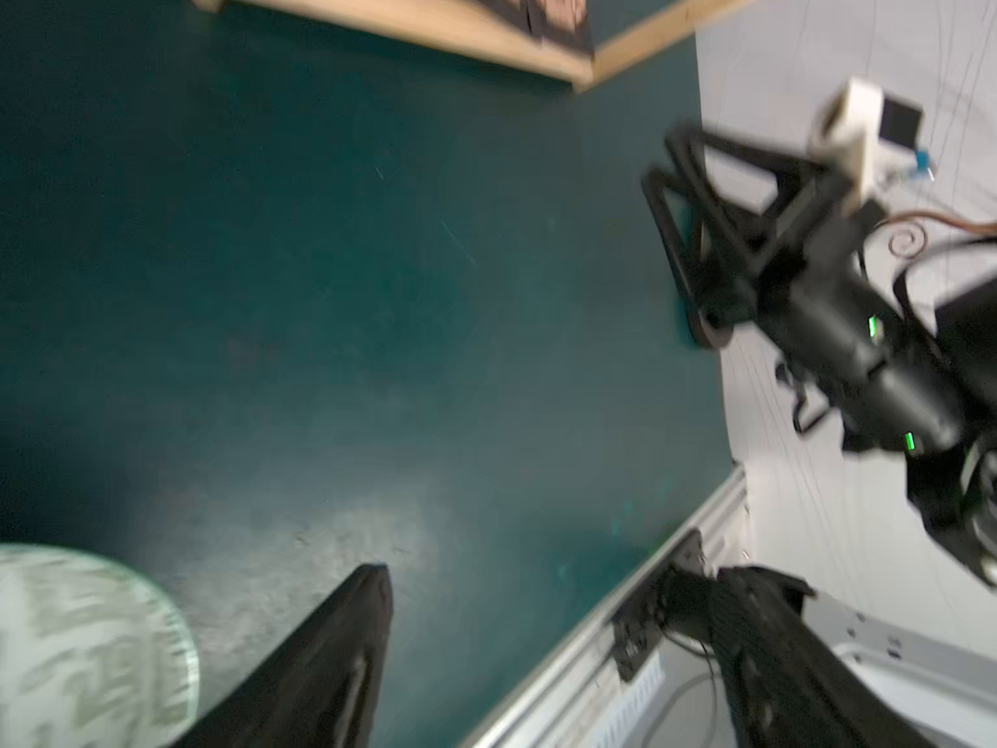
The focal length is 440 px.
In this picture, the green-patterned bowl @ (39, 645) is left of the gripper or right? Left.
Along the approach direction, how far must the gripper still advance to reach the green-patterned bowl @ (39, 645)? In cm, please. 2.7 centimeters.
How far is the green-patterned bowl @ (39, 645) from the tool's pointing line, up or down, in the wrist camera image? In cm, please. Down: 6.5 centimeters.
